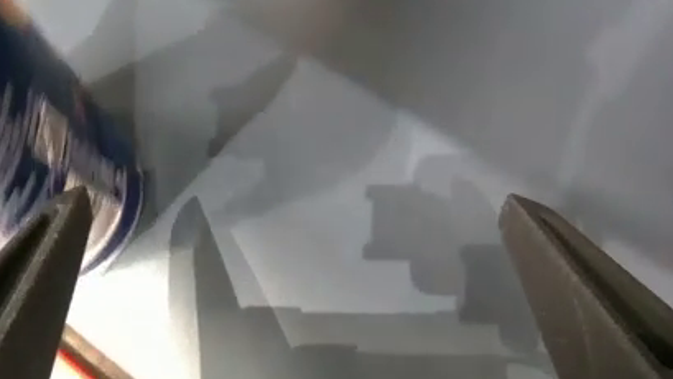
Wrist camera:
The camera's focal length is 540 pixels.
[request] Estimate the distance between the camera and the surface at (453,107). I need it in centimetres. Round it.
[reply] 21 cm from the camera.
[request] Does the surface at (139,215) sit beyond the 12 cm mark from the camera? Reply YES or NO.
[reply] YES
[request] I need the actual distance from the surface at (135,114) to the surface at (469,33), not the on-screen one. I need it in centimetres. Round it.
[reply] Somewhere around 13 cm.
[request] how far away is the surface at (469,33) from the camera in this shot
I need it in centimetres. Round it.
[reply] Maybe 22 cm.
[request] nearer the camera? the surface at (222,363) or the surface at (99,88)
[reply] Pretty sure it's the surface at (222,363).
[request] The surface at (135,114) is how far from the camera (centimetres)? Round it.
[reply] That's 20 cm.
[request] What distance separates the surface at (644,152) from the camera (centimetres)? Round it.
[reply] It's 20 cm away.
